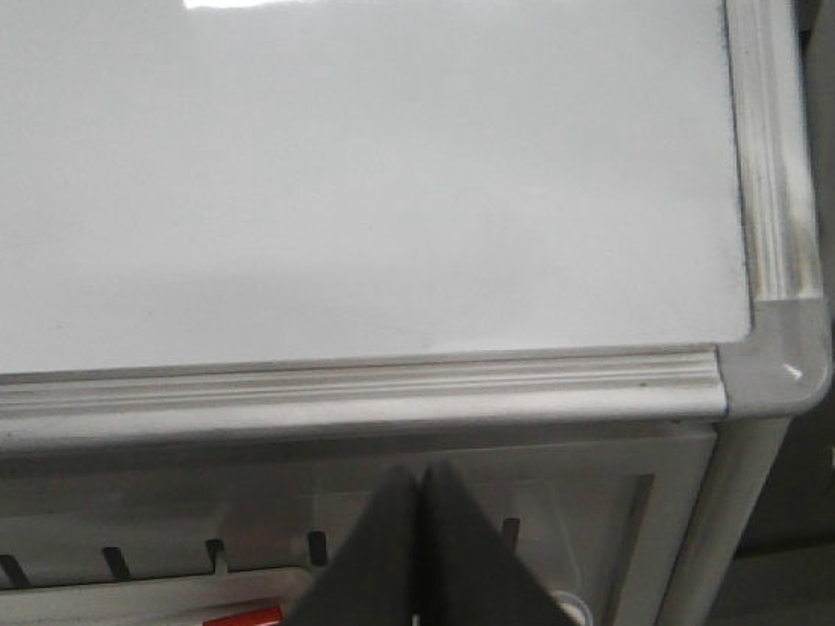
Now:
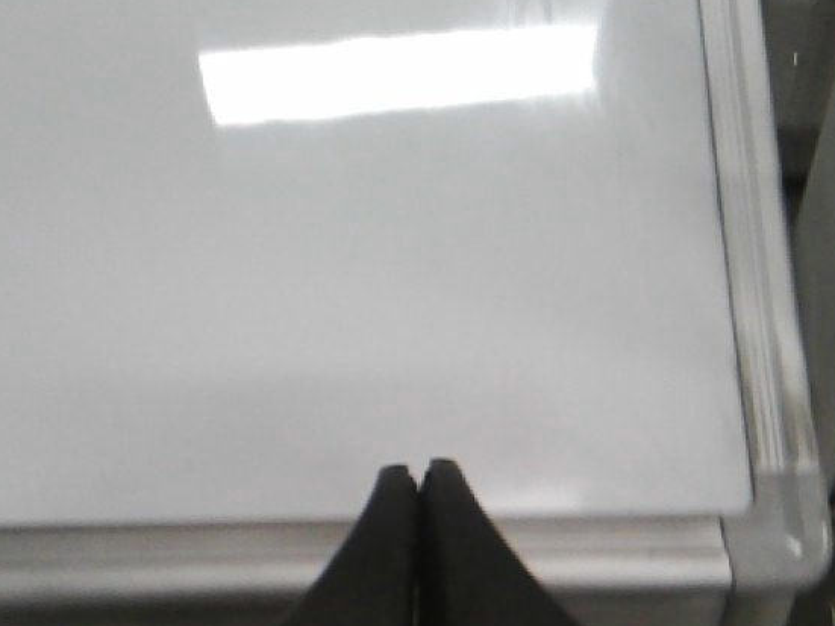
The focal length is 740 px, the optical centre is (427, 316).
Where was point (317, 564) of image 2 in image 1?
[296, 405]
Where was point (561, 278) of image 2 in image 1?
[552, 101]
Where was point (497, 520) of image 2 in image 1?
[484, 358]
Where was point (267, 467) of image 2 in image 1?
[238, 307]
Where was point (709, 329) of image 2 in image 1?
[711, 155]
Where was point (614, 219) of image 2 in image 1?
[611, 35]
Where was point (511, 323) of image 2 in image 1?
[498, 152]
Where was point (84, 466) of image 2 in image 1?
[39, 307]
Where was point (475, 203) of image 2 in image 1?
[457, 18]
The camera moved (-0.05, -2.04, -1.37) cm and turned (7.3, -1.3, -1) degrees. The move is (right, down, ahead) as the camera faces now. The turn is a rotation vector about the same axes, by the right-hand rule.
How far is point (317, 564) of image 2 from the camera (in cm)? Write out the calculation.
Same point in image 1: (296, 405)
Lens distortion: small
With the camera's turn undone = (296, 405) rotated by (-7.3, 1.3, 1) degrees = (308, 500)
Shift in y = 500 − 564 = -64 px
Pixels from centre = 500 − 316 = 184 px
Depth = (focal length × move down − pixels from centre × move ahead) ÷ shift = (740 × (-2.04) − 184 × (-1.37)) ÷ (-64) = (-1509.6 − (-252.08)) ÷ (-64) = -1257.52 ÷ (-64) = 19.6 cm
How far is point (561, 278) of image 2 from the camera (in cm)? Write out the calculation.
Same point in image 1: (552, 101)
Lens distortion: small
With the camera's turn undone = (552, 101) rotated by (-7.3, 1.3, 1) degrees = (568, 202)
Shift in y = 202 − 278 = -76 px
Pixels from centre = 202 − 316 = -114 px
Depth = (focal length × move down − pixels from centre × move ahead) ÷ shift = (740 × (-2.04) − (-114) × (-1.37)) ÷ (-76) = (-1509.6 − 156.18) ÷ (-76) = -1665.78 ÷ (-76) = 21.9 cm
